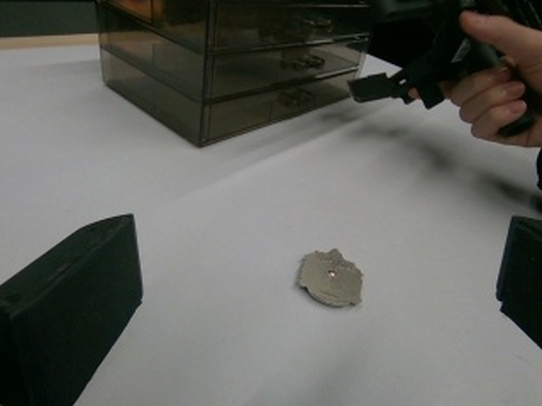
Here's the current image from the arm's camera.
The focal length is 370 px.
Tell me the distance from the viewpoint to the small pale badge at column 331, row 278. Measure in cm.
19.8

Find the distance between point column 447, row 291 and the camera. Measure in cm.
20.9

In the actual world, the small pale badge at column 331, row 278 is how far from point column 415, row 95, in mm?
228

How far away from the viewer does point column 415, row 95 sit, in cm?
34.1

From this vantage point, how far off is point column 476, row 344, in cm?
18.3

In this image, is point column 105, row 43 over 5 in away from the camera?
yes

